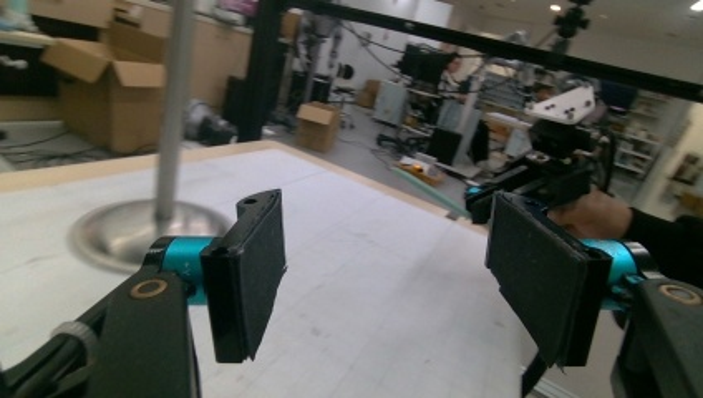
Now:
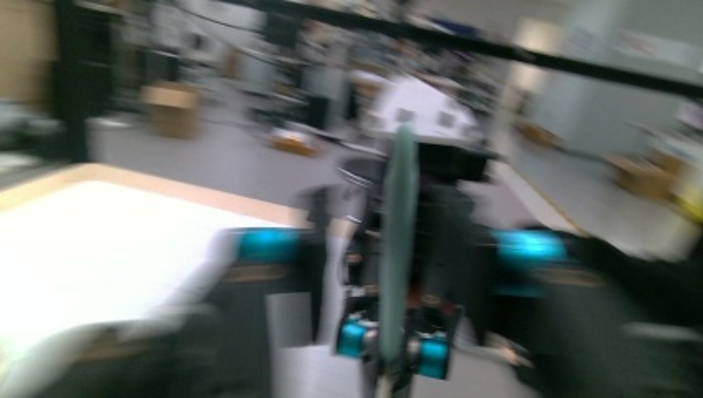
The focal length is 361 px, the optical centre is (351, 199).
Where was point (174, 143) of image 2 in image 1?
[312, 155]
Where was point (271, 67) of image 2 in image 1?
[407, 99]
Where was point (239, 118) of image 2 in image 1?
[368, 142]
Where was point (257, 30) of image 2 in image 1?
[402, 66]
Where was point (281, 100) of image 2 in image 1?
[409, 132]
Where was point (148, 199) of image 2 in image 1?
[315, 168]
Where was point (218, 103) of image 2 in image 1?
[350, 126]
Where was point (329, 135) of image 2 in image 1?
[455, 170]
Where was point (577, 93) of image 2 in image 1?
out of view
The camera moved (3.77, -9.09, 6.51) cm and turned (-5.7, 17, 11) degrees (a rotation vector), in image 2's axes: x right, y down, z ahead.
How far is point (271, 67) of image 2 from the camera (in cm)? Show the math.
In image 1: (407, 99)
Lens distortion: small
Corrected for the turn = (407, 99) rotated by (5.7, -17, -11) degrees = (275, 60)
Shift in y = 60 - 67 = -7 px, too small to triangulate
Estimated depth ≈ 362.4 cm
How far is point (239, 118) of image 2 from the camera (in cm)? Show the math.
In image 1: (368, 142)
Lens distortion: small
Corrected for the turn = (368, 142) rotated by (5.7, -17, -11) degrees = (243, 110)
Shift in y = 110 - 118 = -8 px, too small to triangulate
Estimated depth ≈ 351.3 cm
